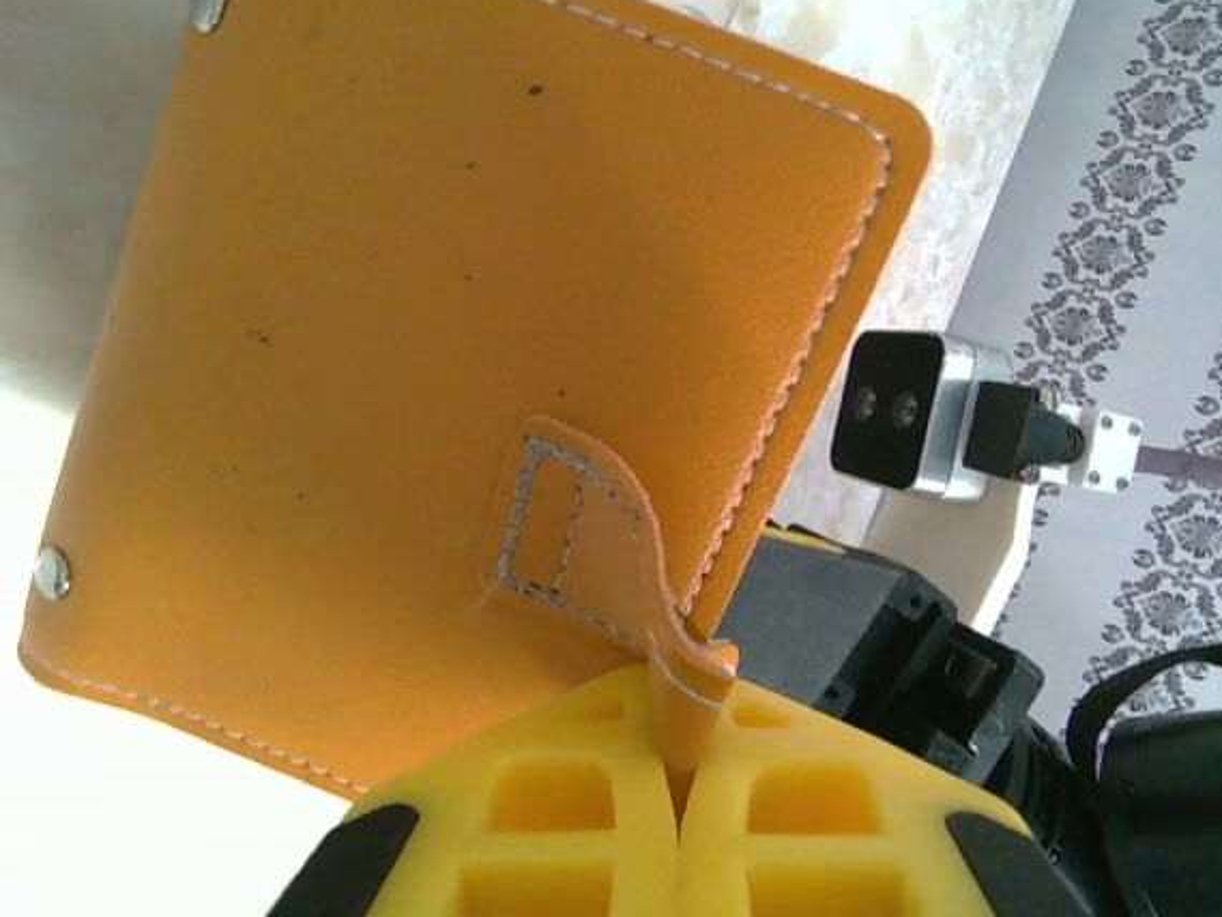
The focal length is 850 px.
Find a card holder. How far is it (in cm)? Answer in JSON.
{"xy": [499, 239], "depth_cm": 8.7}
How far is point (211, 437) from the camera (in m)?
0.095
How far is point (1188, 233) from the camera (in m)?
0.613
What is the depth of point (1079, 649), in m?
0.608
